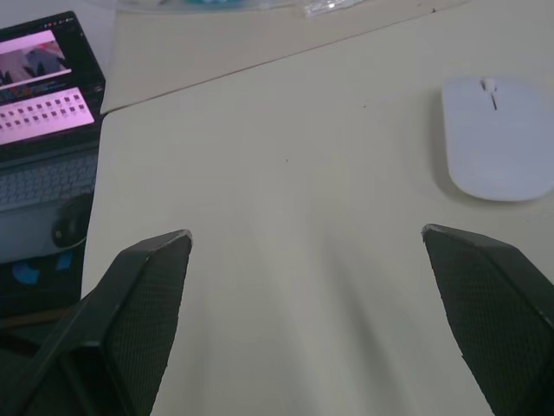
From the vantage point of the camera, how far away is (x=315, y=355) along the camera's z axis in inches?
6.29

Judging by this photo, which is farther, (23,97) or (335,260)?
(23,97)

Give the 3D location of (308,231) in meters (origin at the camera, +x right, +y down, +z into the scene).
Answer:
(0.018, 0.015, 0.202)

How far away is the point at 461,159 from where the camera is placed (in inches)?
8.02

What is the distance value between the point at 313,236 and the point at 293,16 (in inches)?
11.06

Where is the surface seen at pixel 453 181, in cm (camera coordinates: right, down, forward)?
(10.6, -1.5, 20.4)

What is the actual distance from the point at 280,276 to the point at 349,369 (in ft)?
0.193

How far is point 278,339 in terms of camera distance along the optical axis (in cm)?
16.7

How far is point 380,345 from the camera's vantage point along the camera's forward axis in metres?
0.156

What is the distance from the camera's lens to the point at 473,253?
2.96 inches

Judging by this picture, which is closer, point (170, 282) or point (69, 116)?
point (170, 282)

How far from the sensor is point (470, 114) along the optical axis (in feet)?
0.727

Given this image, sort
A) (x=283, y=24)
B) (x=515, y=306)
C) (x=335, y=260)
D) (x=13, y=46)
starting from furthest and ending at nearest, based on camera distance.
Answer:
(x=13, y=46) → (x=283, y=24) → (x=335, y=260) → (x=515, y=306)

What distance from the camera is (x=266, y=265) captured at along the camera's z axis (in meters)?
0.193

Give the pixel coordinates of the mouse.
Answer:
(495, 138)

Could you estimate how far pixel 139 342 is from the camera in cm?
6.5

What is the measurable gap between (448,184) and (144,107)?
27.7 centimetres

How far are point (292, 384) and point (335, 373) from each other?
2.0cm
